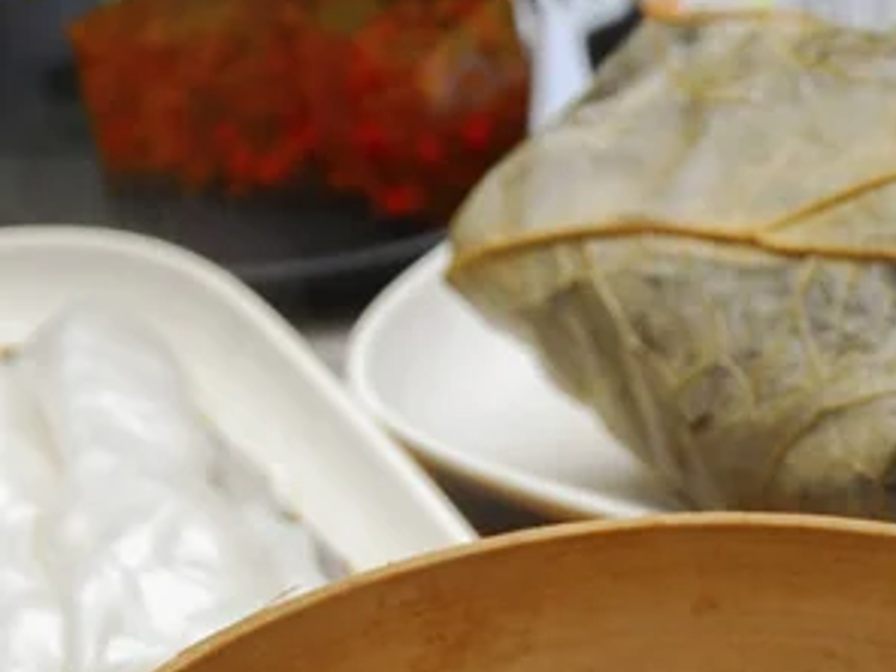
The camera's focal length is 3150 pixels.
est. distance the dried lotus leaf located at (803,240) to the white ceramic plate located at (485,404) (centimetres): 8.9
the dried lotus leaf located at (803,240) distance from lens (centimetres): 54.8
